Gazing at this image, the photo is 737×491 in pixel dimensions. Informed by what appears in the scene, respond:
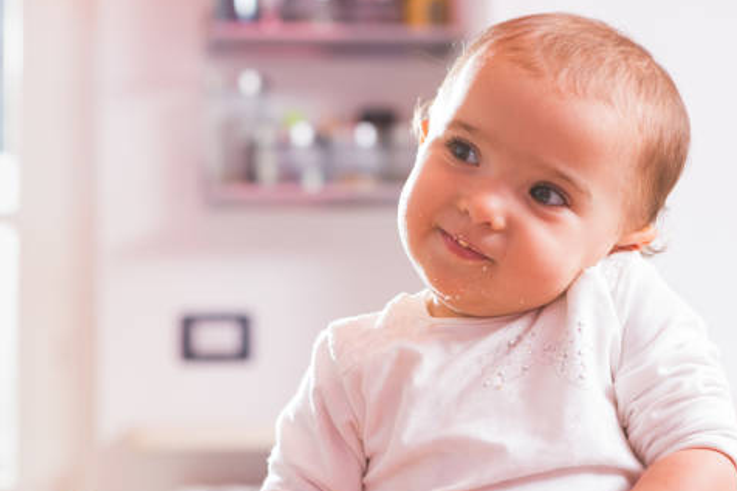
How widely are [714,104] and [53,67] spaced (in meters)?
1.48

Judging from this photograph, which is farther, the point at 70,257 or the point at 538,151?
the point at 70,257

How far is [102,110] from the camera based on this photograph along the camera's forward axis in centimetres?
262

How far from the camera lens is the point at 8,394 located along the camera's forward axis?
2746mm

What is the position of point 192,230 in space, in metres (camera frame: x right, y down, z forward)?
(-0.38, -0.03, 2.65)

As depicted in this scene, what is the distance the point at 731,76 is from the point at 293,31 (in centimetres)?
98

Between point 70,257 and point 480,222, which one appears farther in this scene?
point 70,257

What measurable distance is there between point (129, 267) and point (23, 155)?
366 mm

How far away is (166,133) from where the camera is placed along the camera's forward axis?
264 cm

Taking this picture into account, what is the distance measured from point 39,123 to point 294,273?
2.18 ft

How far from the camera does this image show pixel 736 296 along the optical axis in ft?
8.80

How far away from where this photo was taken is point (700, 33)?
2.65 meters

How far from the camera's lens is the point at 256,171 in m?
2.55

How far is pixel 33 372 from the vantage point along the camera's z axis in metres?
2.72

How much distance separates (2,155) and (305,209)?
701mm

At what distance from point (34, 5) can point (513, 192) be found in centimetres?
224

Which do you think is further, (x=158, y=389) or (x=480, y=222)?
(x=158, y=389)

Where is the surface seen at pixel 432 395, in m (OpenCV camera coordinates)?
(0.04, 0.09, 0.74)

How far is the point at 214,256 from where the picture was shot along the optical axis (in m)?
2.65

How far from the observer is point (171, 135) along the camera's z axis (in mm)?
2640

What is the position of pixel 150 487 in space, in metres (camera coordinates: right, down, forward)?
(-0.47, 0.53, 2.66)
